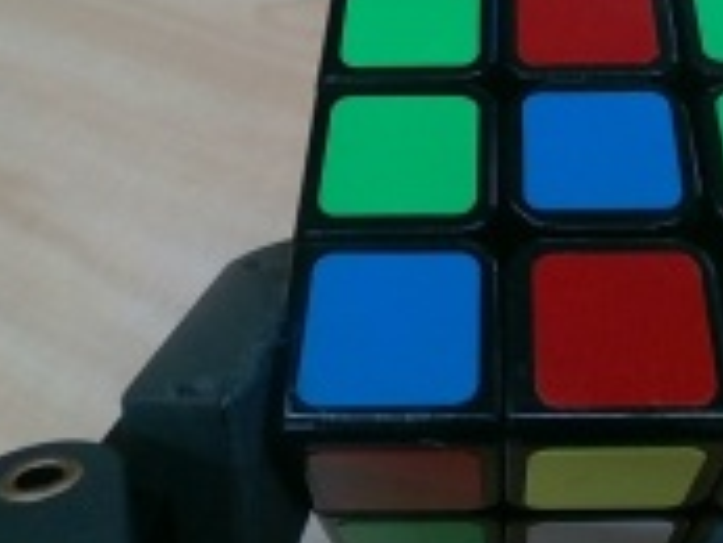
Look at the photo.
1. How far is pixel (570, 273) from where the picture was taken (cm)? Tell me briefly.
I'd say 7.4 centimetres.
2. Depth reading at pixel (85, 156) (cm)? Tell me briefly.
17.3 centimetres or so.
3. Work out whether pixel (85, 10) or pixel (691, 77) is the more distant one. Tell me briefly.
The more distant is pixel (85, 10).
